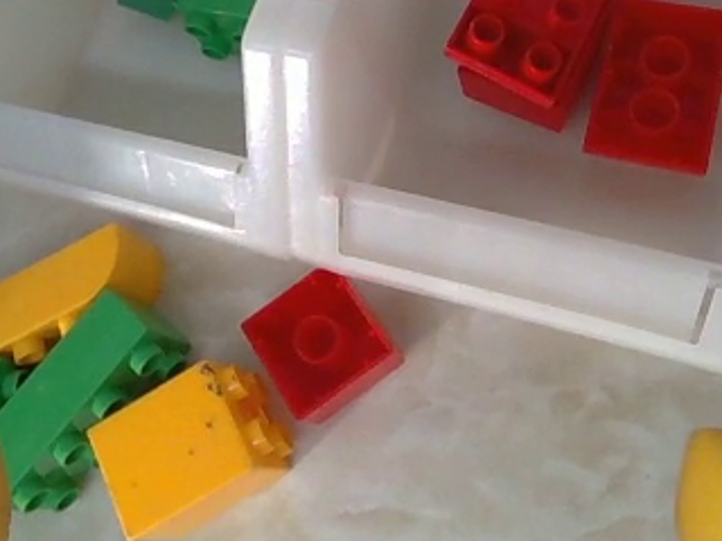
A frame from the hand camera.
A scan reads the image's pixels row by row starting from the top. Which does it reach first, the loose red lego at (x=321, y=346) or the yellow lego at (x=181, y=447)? The loose red lego
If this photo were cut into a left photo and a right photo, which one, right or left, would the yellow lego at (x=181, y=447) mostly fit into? Left
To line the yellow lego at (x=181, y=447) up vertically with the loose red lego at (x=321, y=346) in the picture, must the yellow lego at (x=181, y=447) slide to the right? Yes
